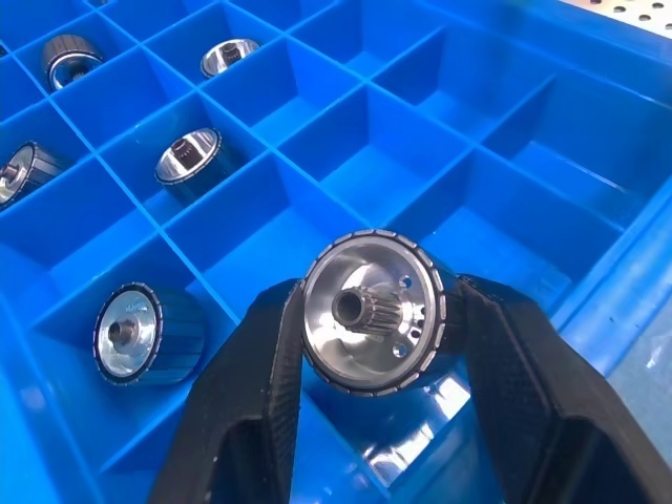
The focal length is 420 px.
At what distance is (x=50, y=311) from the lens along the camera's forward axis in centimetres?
13.9

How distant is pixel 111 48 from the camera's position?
0.24 m

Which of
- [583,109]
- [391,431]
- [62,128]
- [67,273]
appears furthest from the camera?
[62,128]

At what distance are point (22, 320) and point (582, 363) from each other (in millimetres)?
157

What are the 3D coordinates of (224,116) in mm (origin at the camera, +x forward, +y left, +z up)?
(177, 49, 60)

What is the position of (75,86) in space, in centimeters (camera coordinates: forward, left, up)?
(20.0, 12.9, 8.4)

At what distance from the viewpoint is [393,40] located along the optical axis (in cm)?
21.1

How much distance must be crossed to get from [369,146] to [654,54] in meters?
0.11

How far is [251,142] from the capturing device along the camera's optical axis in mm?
169

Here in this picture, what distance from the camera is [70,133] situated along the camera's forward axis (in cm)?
20.7

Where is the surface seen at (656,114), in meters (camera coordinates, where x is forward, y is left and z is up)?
(0.139, -0.109, 0.048)

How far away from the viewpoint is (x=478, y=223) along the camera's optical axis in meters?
0.16

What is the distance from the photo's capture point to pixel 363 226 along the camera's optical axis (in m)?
0.14

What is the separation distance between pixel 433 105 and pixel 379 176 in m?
0.05

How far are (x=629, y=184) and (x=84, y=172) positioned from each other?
0.734 ft

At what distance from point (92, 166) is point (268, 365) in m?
0.15

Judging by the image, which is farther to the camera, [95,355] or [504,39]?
[504,39]

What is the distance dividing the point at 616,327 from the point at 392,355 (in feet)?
0.17

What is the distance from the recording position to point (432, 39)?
0.18 metres

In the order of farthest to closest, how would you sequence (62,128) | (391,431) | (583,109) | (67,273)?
(62,128)
(67,273)
(583,109)
(391,431)

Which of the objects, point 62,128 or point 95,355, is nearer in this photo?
point 95,355

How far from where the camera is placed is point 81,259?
18.5cm

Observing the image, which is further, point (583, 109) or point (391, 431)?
point (583, 109)
